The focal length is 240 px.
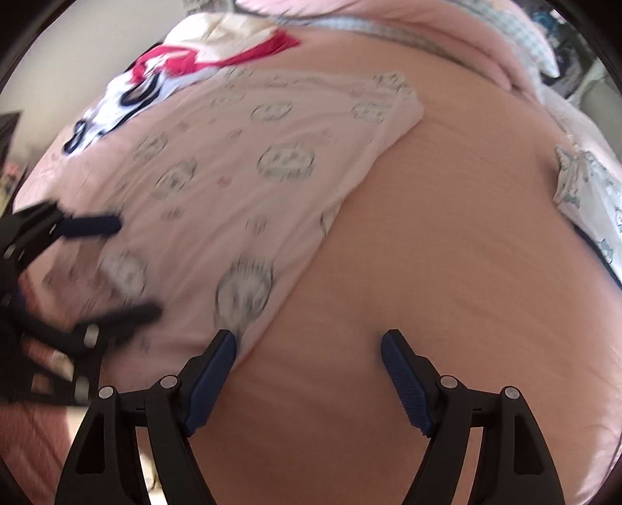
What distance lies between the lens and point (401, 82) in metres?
0.205

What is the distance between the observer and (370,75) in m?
0.249

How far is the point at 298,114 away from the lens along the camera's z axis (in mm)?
192

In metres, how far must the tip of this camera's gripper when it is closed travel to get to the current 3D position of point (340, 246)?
0.052

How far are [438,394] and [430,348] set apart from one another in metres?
0.050

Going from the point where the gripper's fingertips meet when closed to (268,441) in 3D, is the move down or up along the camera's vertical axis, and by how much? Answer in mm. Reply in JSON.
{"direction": "down", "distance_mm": 51}

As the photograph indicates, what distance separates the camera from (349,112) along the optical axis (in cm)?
18.9

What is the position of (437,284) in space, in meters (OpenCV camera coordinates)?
(0.075, 0.009, 0.125)

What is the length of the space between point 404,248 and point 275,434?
12.6cm

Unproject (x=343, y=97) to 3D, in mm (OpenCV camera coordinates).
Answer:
(37, -180, 203)

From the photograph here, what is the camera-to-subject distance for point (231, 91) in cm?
23.1

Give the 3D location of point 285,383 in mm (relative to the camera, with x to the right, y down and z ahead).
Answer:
(-11, 57, 108)

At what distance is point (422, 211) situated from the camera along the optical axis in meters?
0.145

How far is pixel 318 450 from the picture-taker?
94 mm

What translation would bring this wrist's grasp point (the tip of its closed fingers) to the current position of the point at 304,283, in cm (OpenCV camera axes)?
(-0.2, -2.9, -0.2)

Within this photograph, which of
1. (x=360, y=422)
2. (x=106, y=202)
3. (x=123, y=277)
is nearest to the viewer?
(x=360, y=422)

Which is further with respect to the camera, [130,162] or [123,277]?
[130,162]

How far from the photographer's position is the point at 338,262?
13.2 centimetres

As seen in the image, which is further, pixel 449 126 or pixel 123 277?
pixel 449 126

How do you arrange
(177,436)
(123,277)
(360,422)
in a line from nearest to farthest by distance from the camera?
(177,436), (360,422), (123,277)

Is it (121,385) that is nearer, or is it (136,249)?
(121,385)

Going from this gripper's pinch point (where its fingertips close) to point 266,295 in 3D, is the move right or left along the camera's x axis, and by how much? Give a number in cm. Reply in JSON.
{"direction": "left", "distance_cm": 2.2}

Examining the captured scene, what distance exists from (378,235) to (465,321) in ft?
0.243

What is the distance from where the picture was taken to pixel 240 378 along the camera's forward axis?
0.360 feet

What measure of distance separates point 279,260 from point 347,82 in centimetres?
24.6

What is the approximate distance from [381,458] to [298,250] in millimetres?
123

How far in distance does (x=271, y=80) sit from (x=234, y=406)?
33.5 centimetres
